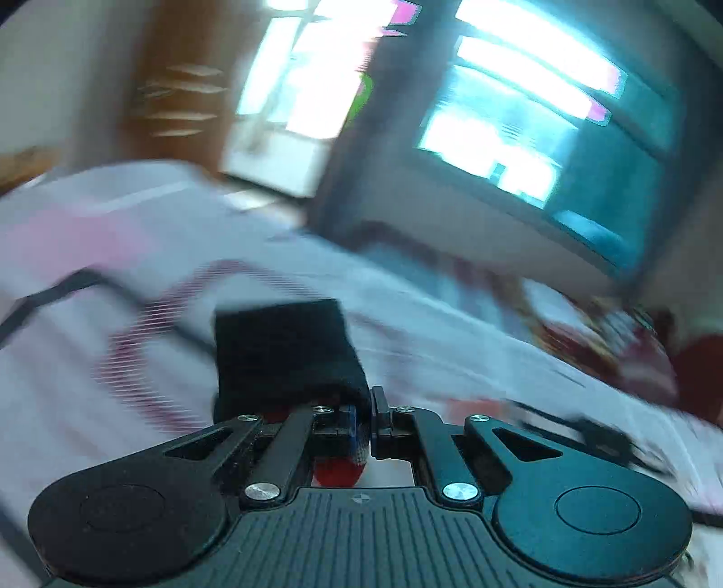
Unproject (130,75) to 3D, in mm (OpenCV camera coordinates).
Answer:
(-1060, -1067, 968)

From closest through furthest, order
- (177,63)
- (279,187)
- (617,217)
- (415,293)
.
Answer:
1. (415,293)
2. (177,63)
3. (617,217)
4. (279,187)

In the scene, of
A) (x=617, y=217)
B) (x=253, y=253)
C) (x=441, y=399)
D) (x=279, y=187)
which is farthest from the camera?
(x=279, y=187)

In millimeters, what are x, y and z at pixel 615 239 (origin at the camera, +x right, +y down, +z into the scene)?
(1685, -459, 1728)

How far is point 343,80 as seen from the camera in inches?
109.62

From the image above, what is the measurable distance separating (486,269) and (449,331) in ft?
5.24

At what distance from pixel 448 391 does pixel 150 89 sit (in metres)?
1.71

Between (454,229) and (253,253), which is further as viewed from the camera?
(454,229)

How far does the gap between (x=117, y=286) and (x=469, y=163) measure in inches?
74.20

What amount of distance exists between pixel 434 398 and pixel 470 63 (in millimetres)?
1954

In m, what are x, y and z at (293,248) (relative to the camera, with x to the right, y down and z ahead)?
(-0.098, -0.085, 0.467)

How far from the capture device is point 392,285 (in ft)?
1.62

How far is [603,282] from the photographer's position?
5.852ft

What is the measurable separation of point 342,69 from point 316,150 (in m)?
0.92

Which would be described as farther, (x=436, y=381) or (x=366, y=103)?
(x=366, y=103)

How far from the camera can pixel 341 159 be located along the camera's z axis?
1623mm

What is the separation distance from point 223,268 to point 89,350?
0.19 m

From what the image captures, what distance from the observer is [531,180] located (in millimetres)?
1708

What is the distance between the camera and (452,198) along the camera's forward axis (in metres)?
1.76

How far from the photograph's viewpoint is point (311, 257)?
1.535ft

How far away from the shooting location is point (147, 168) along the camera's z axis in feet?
1.53

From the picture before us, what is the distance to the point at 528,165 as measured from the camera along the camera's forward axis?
167.5cm

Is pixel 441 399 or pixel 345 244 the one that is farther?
pixel 345 244
